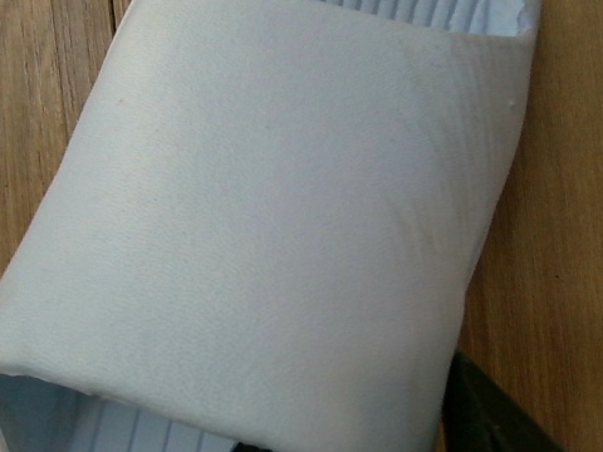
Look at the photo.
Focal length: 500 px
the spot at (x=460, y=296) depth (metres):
0.09
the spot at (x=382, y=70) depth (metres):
0.08
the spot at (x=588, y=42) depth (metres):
0.13
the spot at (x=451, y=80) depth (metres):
0.09
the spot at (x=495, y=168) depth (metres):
0.10
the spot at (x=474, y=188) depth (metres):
0.09
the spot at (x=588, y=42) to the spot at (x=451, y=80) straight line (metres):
0.06
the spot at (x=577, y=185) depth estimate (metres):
0.12
